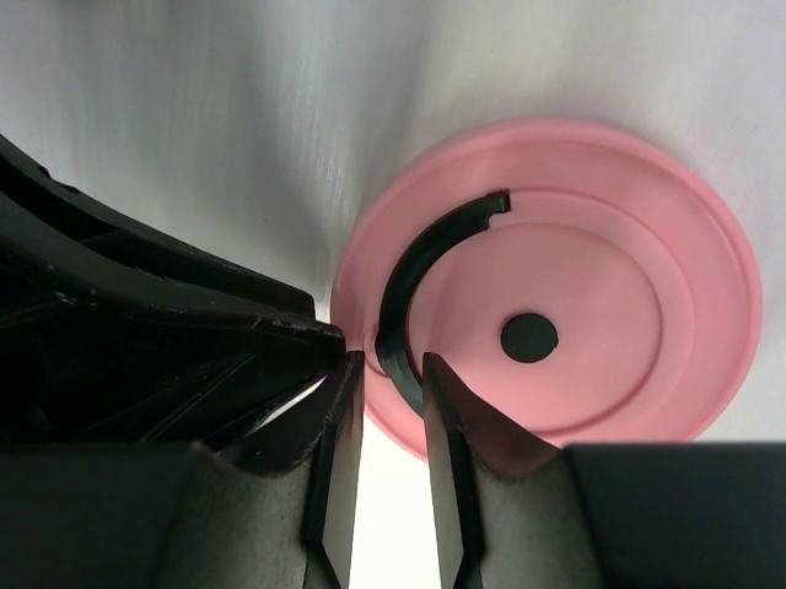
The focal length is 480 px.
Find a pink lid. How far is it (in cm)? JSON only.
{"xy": [598, 315], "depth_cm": 14.0}
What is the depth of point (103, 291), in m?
0.08
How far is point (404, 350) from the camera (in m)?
0.15
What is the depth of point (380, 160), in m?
0.15
